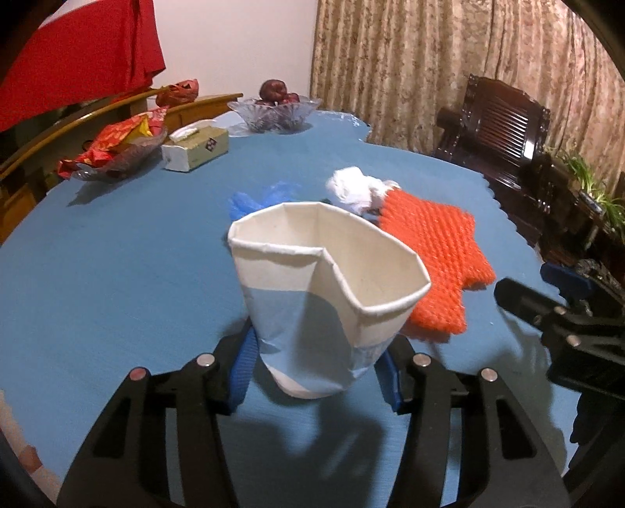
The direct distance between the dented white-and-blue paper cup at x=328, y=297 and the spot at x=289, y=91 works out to 246.6 cm.
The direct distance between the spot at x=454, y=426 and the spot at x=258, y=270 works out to 15.8 cm.
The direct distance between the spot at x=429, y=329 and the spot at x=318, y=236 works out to 12.9 cm.
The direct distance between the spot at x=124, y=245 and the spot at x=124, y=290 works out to 8.2 cm.
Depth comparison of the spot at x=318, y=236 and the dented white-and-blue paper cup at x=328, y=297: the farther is the spot at x=318, y=236.
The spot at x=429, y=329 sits 17.0 cm from the camera.
